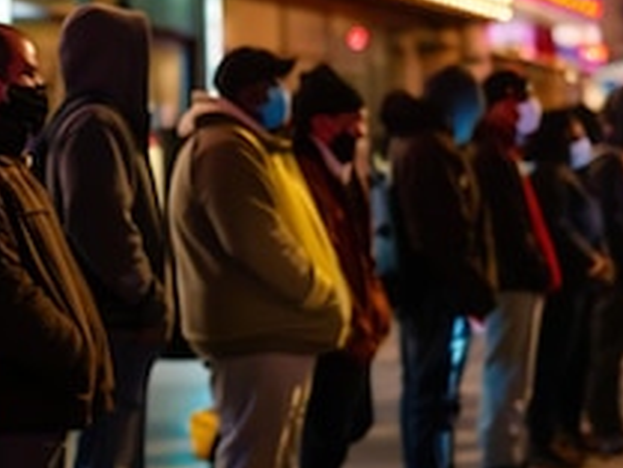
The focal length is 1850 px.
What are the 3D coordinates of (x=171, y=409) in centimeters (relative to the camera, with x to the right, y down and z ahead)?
(-85, 107, 1126)

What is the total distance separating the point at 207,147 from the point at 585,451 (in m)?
4.47

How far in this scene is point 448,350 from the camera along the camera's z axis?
8.18 m

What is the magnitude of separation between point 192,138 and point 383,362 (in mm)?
8226

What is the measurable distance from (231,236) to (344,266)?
102 cm

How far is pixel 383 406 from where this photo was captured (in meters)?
11.9

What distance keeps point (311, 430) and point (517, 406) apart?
1.79 meters

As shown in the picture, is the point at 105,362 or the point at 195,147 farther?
the point at 195,147

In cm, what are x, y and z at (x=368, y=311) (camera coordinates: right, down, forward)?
(21, 29, 714)

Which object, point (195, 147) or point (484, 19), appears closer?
point (195, 147)

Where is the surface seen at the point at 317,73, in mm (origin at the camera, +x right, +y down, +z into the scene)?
(23, -628, 7272)

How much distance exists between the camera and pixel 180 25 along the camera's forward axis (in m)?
15.3

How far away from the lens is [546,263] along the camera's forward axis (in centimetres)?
889

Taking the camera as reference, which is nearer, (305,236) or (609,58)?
(305,236)

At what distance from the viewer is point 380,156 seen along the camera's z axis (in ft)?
63.2

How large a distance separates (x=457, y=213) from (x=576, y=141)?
215 cm

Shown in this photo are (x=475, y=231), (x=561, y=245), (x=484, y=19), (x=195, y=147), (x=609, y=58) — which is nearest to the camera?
(x=195, y=147)

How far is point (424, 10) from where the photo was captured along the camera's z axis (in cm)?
2091

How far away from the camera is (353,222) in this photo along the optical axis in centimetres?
726

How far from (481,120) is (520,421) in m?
1.45

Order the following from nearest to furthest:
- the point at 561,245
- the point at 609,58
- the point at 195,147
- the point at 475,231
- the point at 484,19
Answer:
the point at 195,147 < the point at 475,231 < the point at 561,245 < the point at 484,19 < the point at 609,58

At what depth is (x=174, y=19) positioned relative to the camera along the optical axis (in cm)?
1524

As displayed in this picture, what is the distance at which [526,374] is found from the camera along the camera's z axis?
8.92 meters
